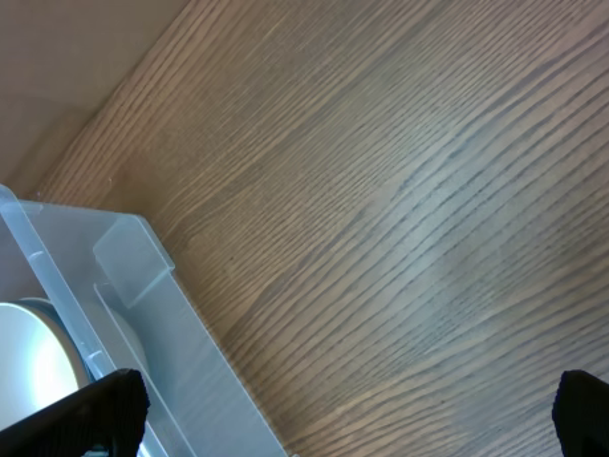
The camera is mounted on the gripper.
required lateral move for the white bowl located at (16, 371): Left.
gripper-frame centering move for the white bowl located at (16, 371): 30 cm left, 20 cm down.
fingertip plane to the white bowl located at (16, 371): 23 cm.
